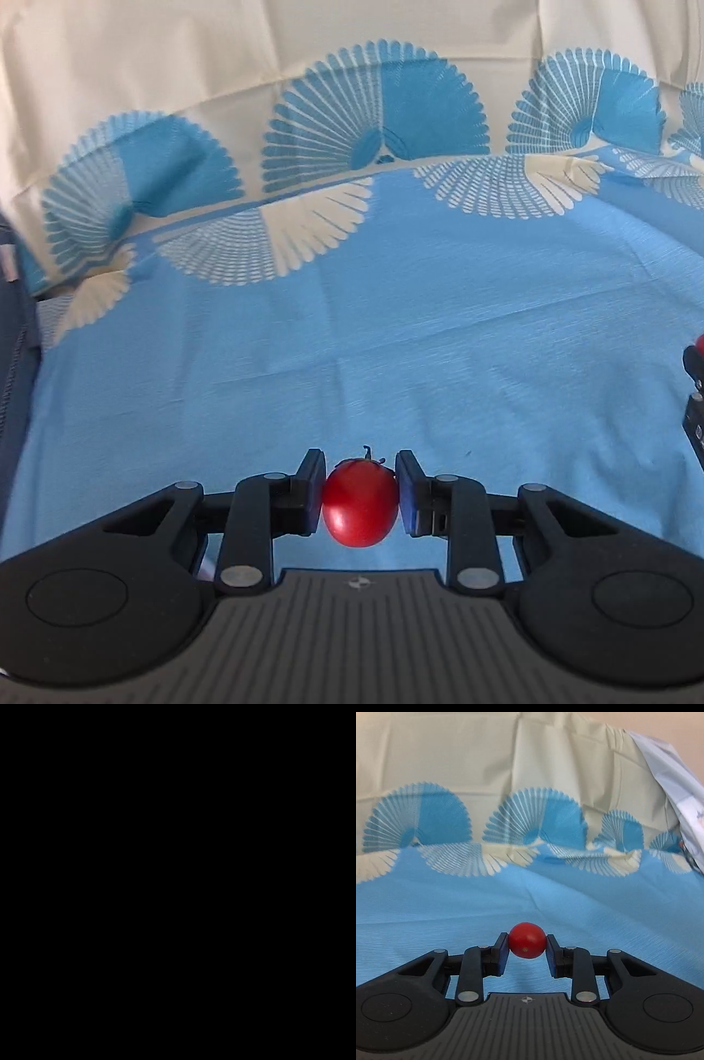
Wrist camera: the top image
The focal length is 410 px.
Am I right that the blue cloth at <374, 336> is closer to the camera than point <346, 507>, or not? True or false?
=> False
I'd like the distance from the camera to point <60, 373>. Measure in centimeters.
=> 36.1cm
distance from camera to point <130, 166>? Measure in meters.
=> 0.367m
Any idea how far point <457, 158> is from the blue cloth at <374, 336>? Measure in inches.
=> 10.8in
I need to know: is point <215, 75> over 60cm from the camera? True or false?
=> False
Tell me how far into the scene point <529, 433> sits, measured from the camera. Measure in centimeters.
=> 26.3cm
